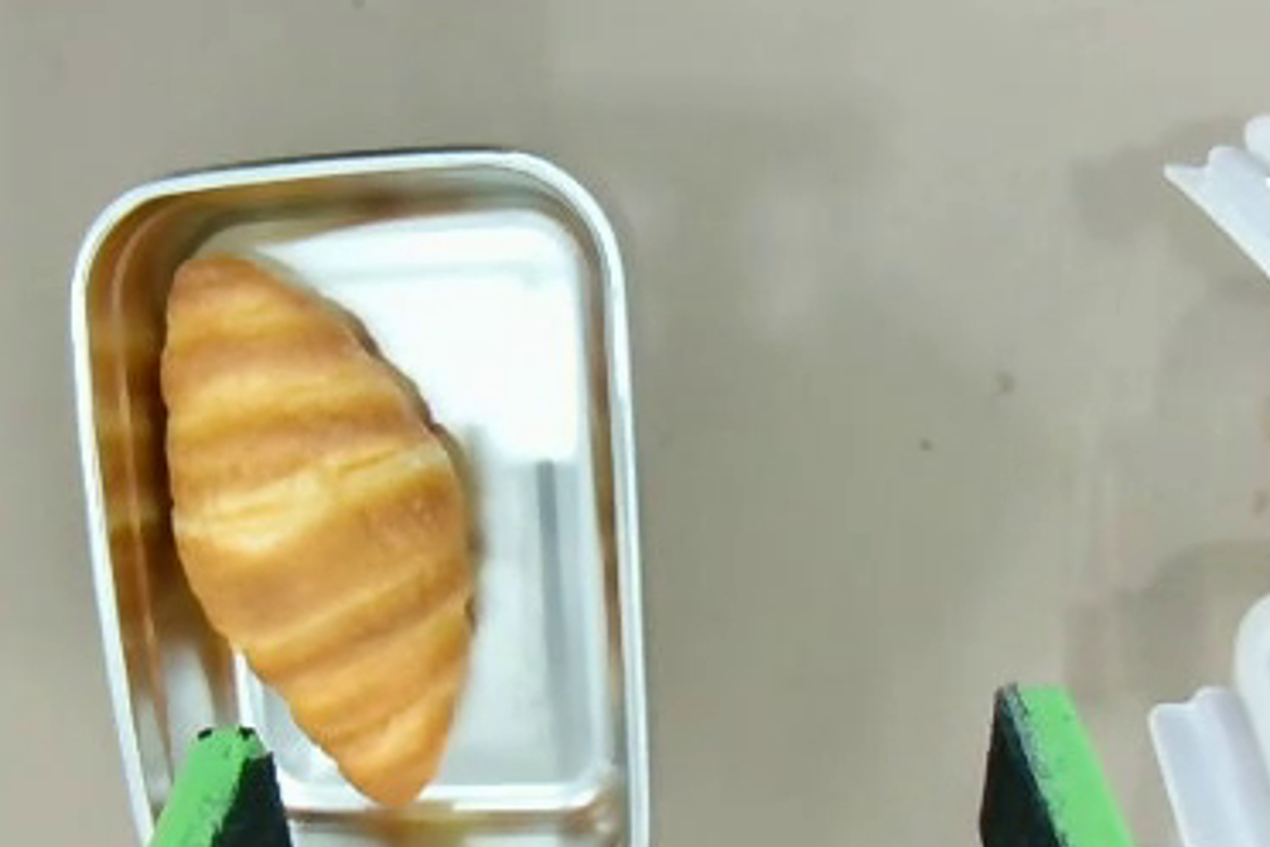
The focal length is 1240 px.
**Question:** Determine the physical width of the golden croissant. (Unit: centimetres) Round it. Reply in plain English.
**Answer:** I'd put it at 7 cm.

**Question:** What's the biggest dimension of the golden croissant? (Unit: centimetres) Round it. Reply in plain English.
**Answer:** Approximately 12 cm.

